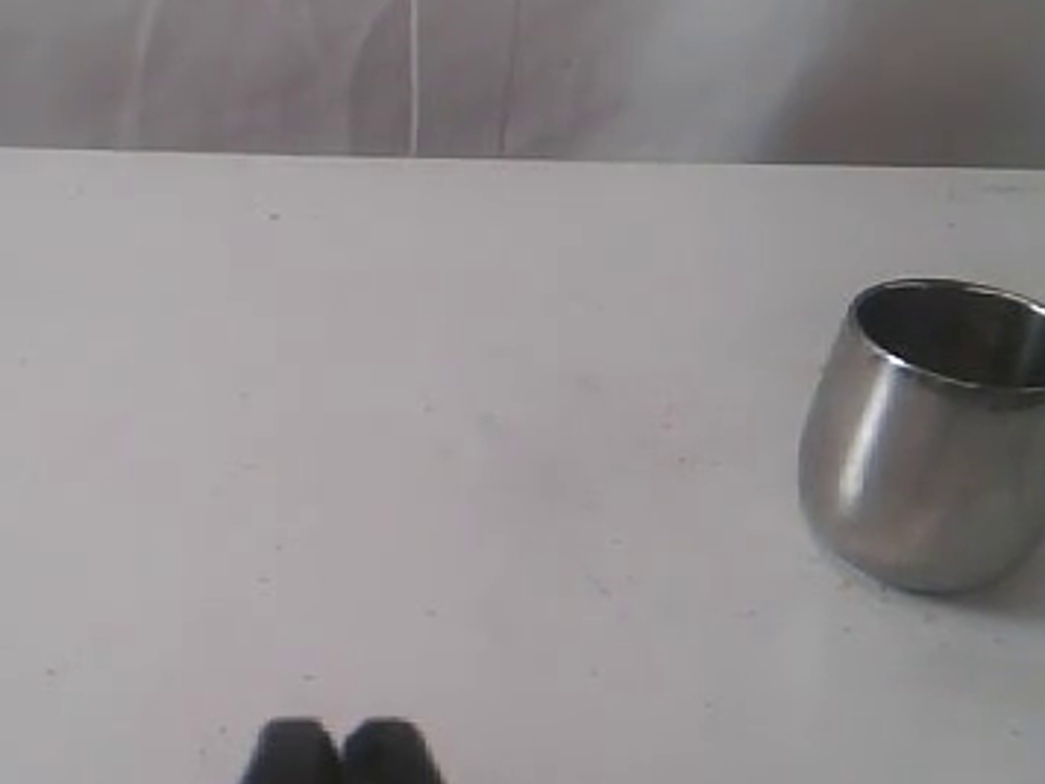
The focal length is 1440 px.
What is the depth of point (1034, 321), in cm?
43.3
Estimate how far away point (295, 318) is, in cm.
57.7
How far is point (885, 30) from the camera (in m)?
0.75
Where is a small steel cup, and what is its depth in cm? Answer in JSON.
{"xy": [946, 424], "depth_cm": 39.6}
